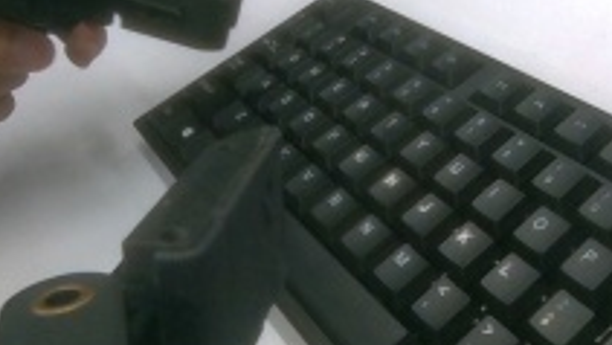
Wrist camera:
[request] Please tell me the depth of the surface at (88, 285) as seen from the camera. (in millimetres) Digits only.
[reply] 72
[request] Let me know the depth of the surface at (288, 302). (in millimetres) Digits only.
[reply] 212
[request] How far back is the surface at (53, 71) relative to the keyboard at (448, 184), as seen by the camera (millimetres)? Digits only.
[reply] 192
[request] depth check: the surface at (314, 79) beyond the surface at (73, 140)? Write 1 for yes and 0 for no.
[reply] 0
